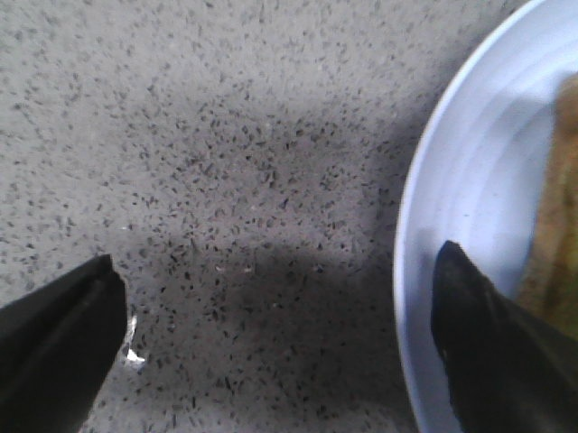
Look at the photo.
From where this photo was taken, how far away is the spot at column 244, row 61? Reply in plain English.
The spot at column 244, row 61 sits about 16.6 cm away.
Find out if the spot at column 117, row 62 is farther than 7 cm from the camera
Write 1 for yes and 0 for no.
1
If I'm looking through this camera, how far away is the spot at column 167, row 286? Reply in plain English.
The camera is 15.3 cm from the spot at column 167, row 286.
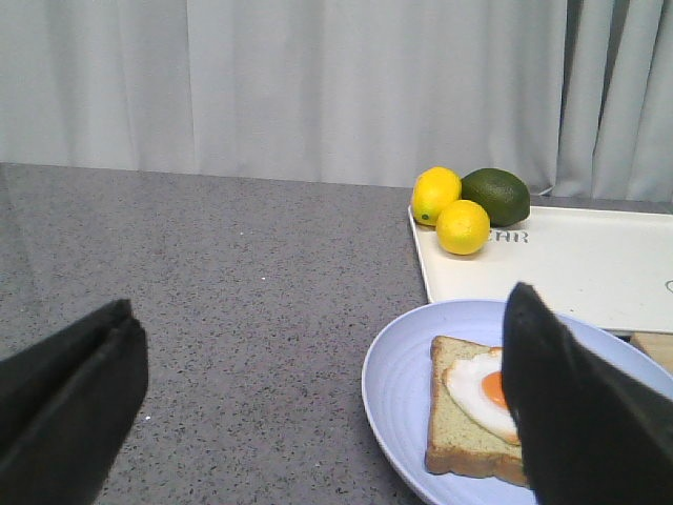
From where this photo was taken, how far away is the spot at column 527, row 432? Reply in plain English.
The spot at column 527, row 432 sits about 9.2 cm away.
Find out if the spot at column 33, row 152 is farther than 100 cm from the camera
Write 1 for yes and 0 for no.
0
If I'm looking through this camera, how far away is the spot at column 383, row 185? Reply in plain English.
The camera is 77.5 cm from the spot at column 383, row 185.
